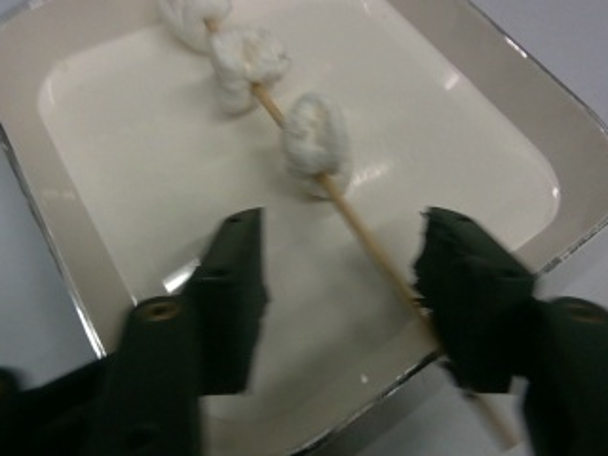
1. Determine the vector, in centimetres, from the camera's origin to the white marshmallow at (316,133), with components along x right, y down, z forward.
(0.3, -2.5, 11.0)
